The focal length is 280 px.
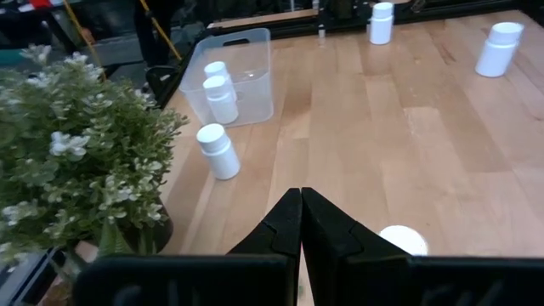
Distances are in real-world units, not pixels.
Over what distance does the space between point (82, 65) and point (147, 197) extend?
0.107 meters

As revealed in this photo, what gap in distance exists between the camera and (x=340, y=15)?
0.622 meters

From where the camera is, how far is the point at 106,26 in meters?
2.779

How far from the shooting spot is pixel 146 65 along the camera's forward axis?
8.804 feet

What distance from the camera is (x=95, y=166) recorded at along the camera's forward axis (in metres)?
0.202

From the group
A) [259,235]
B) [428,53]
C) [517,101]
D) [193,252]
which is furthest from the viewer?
[428,53]

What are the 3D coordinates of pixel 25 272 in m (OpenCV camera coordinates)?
(-0.284, 0.133, 0.312)

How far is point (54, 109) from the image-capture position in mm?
198

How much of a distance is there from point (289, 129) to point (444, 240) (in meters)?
0.250

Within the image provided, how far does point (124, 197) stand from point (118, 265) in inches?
7.31

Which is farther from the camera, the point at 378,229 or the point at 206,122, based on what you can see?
the point at 206,122

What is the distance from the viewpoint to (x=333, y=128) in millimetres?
413

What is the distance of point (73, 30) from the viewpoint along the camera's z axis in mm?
2589

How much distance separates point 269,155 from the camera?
397 mm

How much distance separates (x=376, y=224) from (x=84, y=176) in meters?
0.271

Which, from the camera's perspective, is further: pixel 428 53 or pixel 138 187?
pixel 428 53

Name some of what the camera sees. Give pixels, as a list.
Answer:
- clear basket [254,59]

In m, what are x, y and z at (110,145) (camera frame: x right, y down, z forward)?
(-0.120, -0.008, 0.199)
